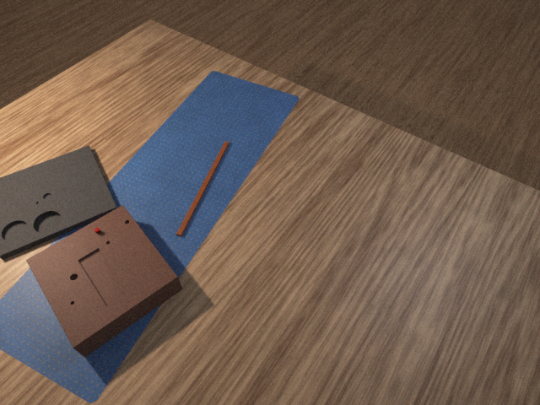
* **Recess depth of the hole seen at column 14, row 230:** 0.3 in
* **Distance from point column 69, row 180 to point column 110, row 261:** 8.7 in
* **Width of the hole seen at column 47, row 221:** 1.7 in
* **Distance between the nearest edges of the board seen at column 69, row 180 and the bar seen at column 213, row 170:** 4.6 in
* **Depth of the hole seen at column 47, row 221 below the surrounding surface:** 0.4 in
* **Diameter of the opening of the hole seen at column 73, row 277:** 0.4 in
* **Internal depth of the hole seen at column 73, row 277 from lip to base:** 0.3 in
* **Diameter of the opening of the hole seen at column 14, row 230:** 1.6 in
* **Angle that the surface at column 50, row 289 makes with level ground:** 0 deg
